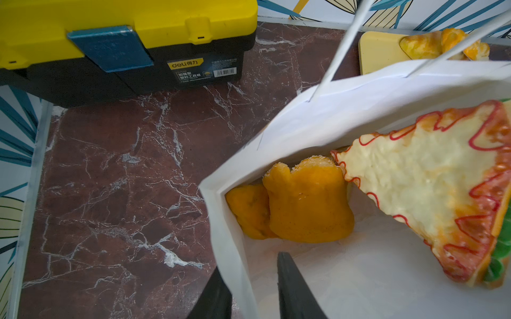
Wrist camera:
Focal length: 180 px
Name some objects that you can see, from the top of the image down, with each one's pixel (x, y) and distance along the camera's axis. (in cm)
- yellow tray: [378, 50], 40.9 cm
- yellow black toolbox: [65, 53], 20.2 cm

